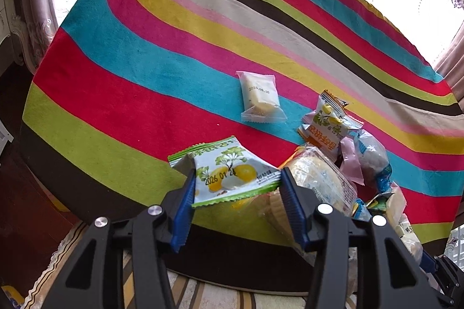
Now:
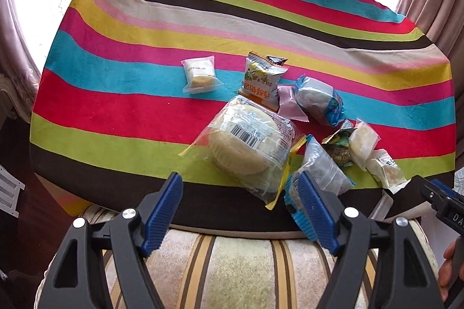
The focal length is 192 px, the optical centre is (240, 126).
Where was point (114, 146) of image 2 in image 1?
[136, 166]
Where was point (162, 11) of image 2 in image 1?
[218, 0]
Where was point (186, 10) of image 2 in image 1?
[246, 8]
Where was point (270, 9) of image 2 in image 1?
[328, 36]
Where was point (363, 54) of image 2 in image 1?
[402, 109]
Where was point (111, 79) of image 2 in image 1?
[143, 66]
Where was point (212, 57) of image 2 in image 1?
[272, 78]
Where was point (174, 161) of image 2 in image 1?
[219, 210]
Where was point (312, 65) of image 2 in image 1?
[361, 112]
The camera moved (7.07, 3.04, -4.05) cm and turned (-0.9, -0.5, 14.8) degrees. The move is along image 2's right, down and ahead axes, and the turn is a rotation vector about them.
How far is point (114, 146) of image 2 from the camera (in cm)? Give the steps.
Match in image 1: (136, 166)
Lens distortion: too large to triangulate
Depth by eye ≈ 18.7 cm
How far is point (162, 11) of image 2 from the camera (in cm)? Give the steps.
Match in image 1: (218, 0)
Lens distortion: too large to triangulate
Depth by eye ≈ 32.1 cm
